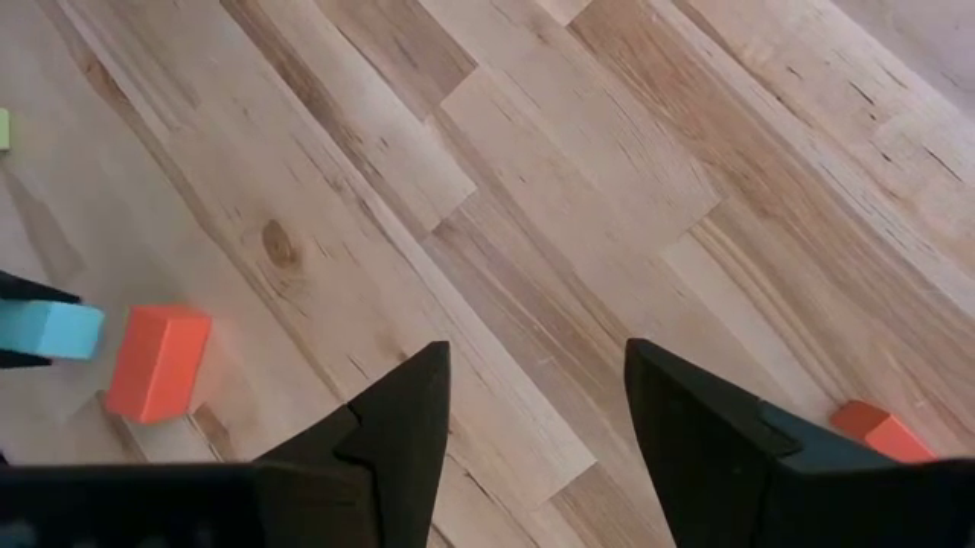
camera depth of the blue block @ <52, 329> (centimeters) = 27.3
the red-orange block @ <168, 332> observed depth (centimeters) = 27.1
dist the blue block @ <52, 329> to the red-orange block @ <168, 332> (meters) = 0.067
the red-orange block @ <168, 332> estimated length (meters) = 0.066
